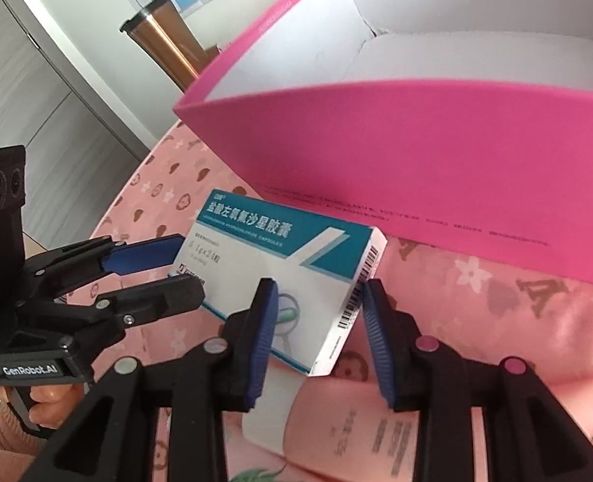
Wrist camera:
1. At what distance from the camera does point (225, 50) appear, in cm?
Estimated at 17.5 centimetres.
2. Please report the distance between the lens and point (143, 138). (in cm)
Approximately 127.5 centimetres.
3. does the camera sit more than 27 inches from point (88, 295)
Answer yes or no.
No
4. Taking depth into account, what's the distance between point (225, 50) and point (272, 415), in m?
Just about 0.217 metres.
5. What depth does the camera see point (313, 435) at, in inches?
Estimated at 4.1 inches.
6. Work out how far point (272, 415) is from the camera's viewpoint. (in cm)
Approximately 11.7 centimetres.
